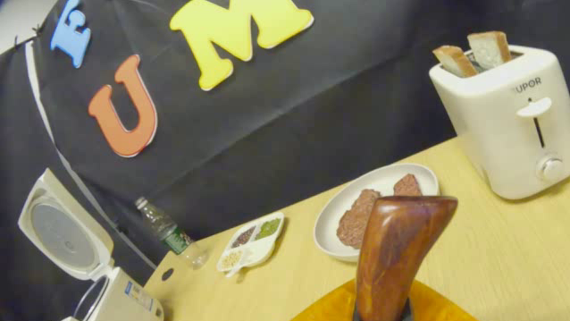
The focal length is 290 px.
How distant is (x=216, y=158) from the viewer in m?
0.870

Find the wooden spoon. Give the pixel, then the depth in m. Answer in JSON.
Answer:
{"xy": [389, 261], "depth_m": 0.085}

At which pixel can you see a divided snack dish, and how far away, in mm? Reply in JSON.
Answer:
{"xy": [251, 241], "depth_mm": 579}

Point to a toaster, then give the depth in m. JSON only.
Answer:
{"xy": [510, 118], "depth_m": 0.210}

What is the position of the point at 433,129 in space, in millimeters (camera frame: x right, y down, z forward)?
(359, -91, 631)

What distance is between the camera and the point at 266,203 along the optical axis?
88.7cm

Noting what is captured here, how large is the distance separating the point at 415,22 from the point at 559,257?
600 mm

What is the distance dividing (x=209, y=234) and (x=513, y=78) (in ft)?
3.352

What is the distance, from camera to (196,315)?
1.508ft

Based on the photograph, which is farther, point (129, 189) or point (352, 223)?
point (129, 189)

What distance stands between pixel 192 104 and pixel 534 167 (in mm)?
840

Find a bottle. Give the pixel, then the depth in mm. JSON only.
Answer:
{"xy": [164, 232], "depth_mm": 639}

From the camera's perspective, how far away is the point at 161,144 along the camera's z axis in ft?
2.969

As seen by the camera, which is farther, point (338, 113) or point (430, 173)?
point (338, 113)

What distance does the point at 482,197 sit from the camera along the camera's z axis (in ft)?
0.995

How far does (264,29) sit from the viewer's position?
0.681 metres

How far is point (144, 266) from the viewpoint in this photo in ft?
3.711

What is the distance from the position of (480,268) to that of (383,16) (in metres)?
0.606

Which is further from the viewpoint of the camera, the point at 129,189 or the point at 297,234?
the point at 129,189

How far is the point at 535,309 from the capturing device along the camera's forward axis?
137 millimetres

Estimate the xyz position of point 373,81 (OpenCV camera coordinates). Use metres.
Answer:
(0.201, -0.214, 0.634)
